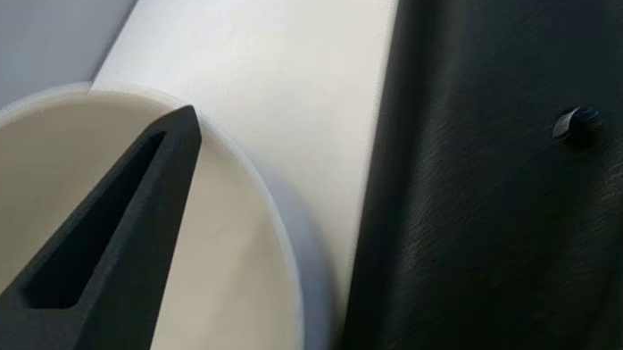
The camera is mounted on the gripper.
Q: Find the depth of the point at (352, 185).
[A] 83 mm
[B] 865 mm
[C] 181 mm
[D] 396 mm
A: [C] 181 mm
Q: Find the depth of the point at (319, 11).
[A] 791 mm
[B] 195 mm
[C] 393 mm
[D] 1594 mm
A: [B] 195 mm
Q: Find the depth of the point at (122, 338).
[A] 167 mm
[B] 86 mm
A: [B] 86 mm
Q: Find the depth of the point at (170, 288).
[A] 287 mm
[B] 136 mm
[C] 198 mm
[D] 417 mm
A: [C] 198 mm
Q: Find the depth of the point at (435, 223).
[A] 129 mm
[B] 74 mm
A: [A] 129 mm
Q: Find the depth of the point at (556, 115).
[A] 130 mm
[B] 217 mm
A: [A] 130 mm
